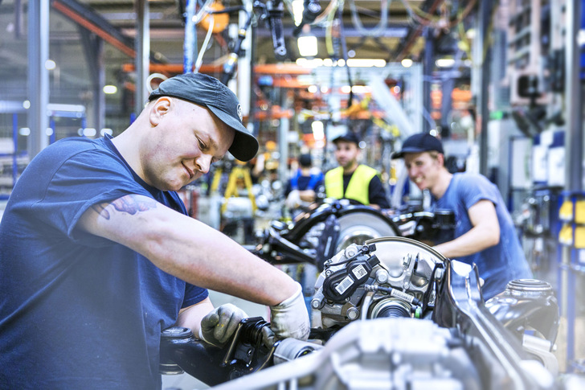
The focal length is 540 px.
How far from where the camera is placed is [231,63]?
2965 mm

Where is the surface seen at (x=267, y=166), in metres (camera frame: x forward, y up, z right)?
(14.85, 0.77, -0.70)

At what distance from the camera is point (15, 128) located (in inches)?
210

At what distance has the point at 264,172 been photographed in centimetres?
1370

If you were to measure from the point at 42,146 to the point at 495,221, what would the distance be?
7.99 feet

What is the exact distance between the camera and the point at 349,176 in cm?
490

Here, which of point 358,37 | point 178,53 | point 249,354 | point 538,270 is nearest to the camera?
point 249,354

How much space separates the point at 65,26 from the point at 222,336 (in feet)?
32.0

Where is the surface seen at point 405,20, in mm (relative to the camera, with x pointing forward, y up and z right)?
(10477, 3381, 2189)

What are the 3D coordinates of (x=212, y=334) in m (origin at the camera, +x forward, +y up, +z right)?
(1.43, -0.37, -0.21)

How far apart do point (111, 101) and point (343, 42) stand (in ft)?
40.6

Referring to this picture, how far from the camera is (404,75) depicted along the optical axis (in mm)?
7211

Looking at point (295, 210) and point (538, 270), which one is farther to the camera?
point (295, 210)

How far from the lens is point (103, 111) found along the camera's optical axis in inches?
295

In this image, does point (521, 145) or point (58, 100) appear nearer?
point (521, 145)

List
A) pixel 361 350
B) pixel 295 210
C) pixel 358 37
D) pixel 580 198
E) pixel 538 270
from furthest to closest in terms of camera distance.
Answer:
1. pixel 358 37
2. pixel 295 210
3. pixel 538 270
4. pixel 580 198
5. pixel 361 350

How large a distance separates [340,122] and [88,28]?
13.7 feet

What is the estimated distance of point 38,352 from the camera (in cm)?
124

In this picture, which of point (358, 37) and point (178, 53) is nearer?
point (358, 37)

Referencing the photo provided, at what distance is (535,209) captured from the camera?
557 cm

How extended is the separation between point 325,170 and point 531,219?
2668 millimetres

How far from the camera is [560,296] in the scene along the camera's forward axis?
15.2 ft

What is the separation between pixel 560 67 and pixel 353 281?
5145mm
